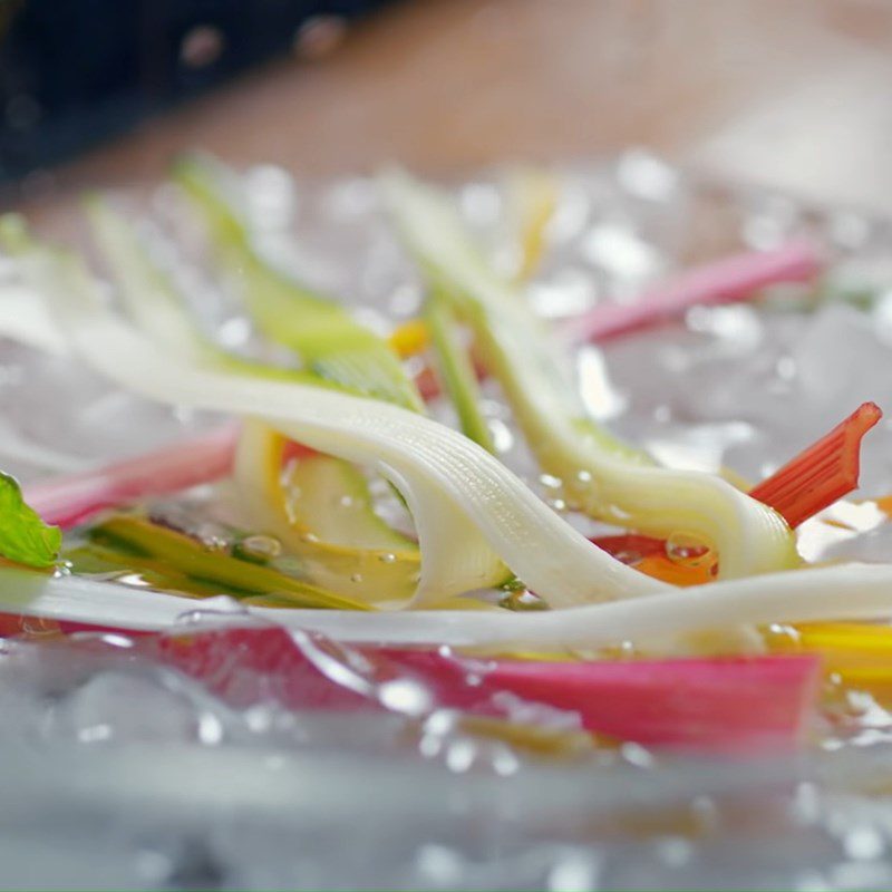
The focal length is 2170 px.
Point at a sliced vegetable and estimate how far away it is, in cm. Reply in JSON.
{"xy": [551, 685], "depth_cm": 21.8}
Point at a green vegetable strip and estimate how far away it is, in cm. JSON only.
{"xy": [374, 438], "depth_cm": 24.5}
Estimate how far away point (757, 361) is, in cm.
30.7
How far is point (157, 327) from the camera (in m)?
0.306
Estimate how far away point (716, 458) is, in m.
0.274
